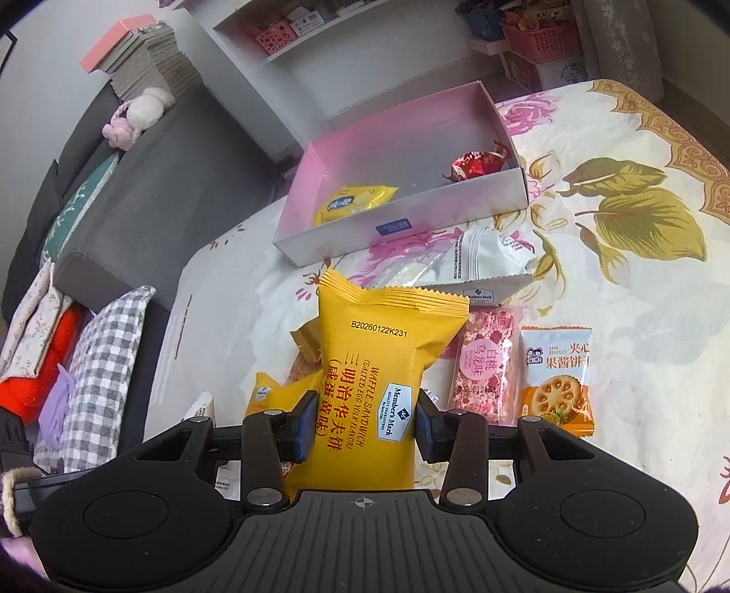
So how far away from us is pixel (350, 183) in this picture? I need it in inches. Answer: 16.1 inches.
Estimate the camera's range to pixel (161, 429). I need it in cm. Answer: 37.1 centimeters.
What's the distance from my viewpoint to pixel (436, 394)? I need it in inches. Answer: 9.0 inches.
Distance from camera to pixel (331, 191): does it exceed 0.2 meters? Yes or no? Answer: Yes.
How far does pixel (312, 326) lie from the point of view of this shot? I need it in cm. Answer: 27.1 centimeters.
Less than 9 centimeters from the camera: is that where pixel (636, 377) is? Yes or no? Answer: No.
